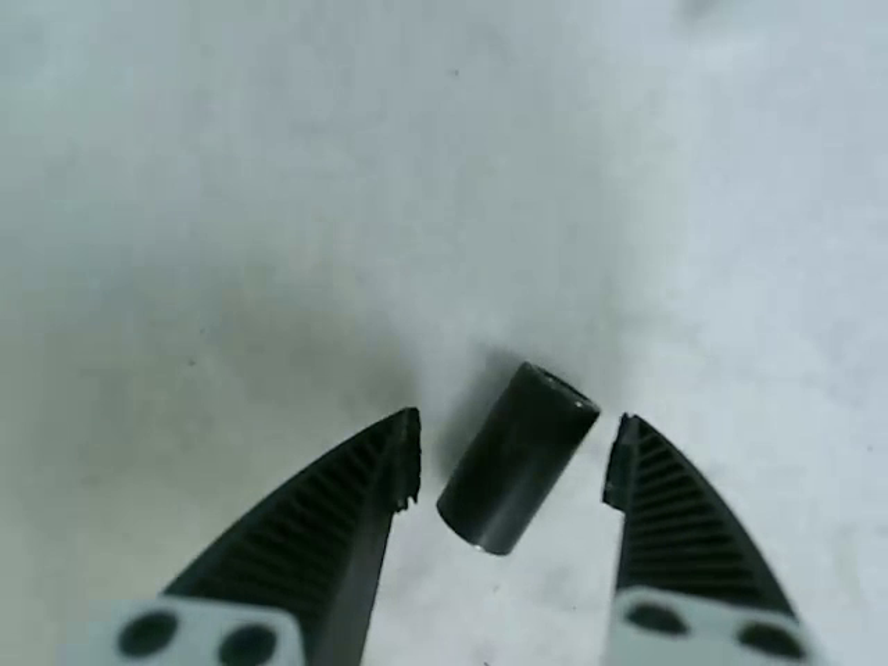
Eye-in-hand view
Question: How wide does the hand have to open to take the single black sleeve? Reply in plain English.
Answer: The span of the single black sleeve from edge to edge is 18mm.

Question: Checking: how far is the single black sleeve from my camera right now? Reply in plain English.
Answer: The distance from the camera to the single black sleeve is 119mm.

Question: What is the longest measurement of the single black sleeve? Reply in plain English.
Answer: Tip to tip, the single black sleeve measures about 36mm.

